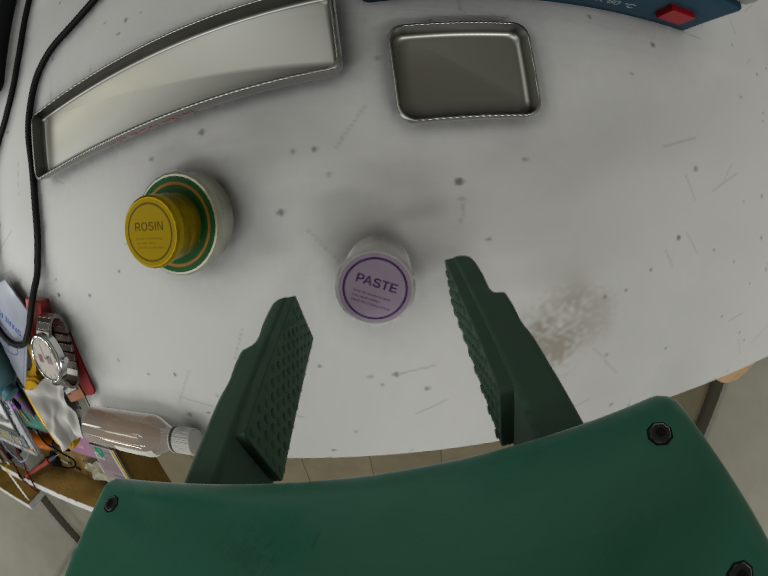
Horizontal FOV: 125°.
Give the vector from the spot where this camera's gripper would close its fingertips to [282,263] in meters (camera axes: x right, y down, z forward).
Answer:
(-0.050, -0.015, 0.035)

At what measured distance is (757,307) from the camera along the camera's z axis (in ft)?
0.600

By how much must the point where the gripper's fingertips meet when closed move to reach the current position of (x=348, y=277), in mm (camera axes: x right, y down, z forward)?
(-11, -6, -1)

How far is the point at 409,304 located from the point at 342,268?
32mm

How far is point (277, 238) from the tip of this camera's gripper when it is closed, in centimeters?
6.6

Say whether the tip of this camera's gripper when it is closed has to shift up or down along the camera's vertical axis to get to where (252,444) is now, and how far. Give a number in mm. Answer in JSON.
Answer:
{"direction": "down", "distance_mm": 37}

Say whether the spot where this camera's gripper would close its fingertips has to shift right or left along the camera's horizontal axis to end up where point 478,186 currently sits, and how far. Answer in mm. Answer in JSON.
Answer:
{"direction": "right", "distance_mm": 51}

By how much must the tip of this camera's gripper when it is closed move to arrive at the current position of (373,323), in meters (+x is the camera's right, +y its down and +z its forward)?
(-0.001, 0.014, 0.006)

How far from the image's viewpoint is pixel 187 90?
0.491ft

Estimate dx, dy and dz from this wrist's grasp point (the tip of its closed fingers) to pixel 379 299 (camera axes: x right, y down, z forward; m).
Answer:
(0.002, 0.003, 0.002)

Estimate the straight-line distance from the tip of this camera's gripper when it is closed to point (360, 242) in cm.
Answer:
3.5

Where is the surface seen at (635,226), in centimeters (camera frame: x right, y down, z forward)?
(14.8, -3.6, 16.9)

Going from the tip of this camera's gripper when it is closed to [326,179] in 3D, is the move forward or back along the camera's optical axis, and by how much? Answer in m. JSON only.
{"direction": "forward", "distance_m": 0.021}

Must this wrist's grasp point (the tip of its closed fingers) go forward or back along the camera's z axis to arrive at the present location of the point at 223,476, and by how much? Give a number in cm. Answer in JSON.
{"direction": "back", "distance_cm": 8.0}

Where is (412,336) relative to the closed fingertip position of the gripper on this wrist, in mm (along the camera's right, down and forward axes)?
(19, 25, 47)

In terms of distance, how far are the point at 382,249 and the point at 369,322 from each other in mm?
32

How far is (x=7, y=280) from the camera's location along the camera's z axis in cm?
19.0

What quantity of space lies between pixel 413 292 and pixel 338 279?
0.104 feet

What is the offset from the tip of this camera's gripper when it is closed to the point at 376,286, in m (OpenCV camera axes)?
(0.001, -0.002, 0.000)

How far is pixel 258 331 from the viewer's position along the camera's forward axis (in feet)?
0.638
